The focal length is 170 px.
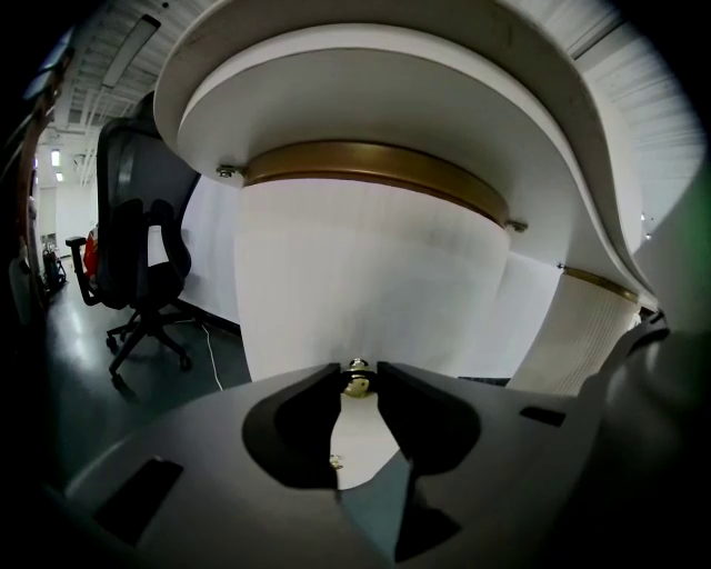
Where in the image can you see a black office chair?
(133, 256)

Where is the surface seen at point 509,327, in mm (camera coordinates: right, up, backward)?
(664, -190, -568)

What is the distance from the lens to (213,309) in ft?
2.726

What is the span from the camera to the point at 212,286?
78.3 cm

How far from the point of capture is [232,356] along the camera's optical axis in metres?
0.728

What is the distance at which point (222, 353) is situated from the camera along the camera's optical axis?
2.355ft

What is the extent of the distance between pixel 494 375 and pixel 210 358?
4.847ft

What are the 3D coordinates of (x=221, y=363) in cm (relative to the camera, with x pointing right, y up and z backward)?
(-68.1, -40.4, -65.9)

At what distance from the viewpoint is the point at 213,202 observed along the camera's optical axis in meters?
0.646

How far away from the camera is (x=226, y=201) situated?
2.086 ft

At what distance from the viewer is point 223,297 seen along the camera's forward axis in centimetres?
78.7

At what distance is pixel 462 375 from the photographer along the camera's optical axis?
25.92 inches
